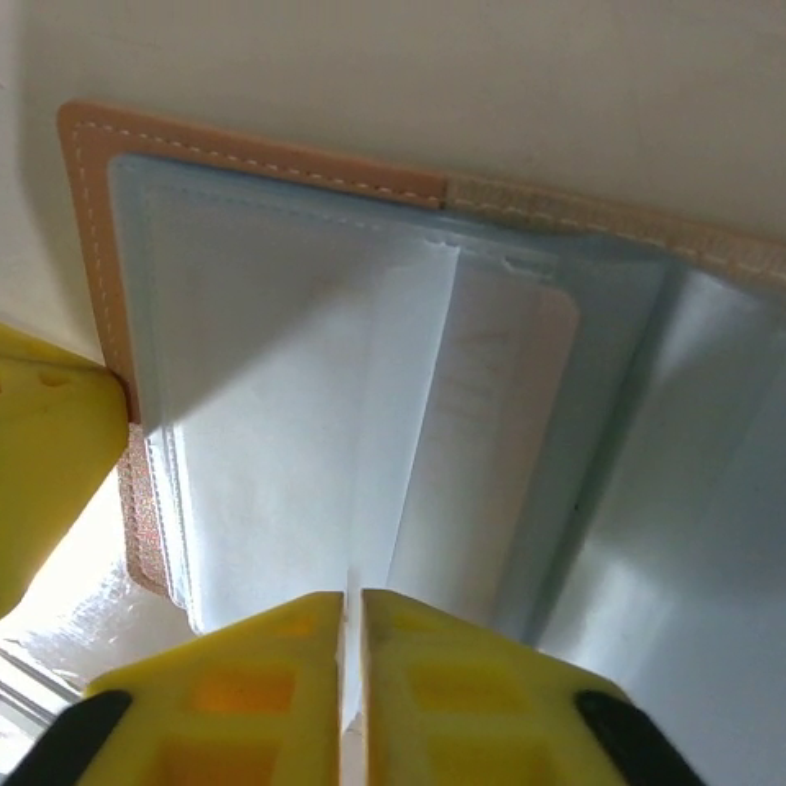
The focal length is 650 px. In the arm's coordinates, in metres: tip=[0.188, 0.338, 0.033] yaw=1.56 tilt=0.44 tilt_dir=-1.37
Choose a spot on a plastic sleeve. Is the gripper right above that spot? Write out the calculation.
Plastic sleeve: pixel (390, 444)
Going straight down, the gripper lands at: (386, 566)
Gap right in the image ≈ 0.000 m
Gap up in the image ≈ 0.025 m
Image right, in the arm's axes = (cos(yaw), sin(yaw)) = (cos(1.56), sin(1.56)) = (0.011, 1.000)
Image up, in the arm's axes = (-sin(yaw), cos(yaw)) = (-1.000, 0.011)
Move = gap right × image right + gap up × image up = 0.000 × (0.011, 1.000) + 0.025 × (-1.000, 0.011) = (-0.025, 0.000) m
Target = tip + move = (0.188, 0.338) + (-0.025, 0.000) = (0.163, 0.338) m
Length of the move = √((-0.025)² + 0.000²) = 0.025 m
Lined up (within 0.02 m)? 0.025 ≥ 0.02, so no
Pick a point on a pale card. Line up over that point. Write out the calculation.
Pale card: pixel (505, 411)
Going straight down, the gripper lands at: (386, 566)
Gap right in the image ≈ 0.015 m
Gap up in the image ≈ 0.035 m
Image right, in the arm's axes = (cos(yaw), sin(yaw)) = (cos(1.56), sin(1.56)) = (0.011, 1.000)
Image up, in the arm's axes = (-sin(yaw), cos(yaw)) = (-1.000, 0.011)
Move = gap right × image right + gap up × image up = 0.015 × (0.011, 1.000) + 0.035 × (-1.000, 0.011) = (-0.035, 0.015) m
Target = tip + move = (0.188, 0.338) + (-0.035, 0.015) = (0.153, 0.353) m
Length of the move = √((-0.035)² + 0.015²) = 0.038 m
Already lined up (within 0.02 m)? 0.038 ≥ 0.02, so no
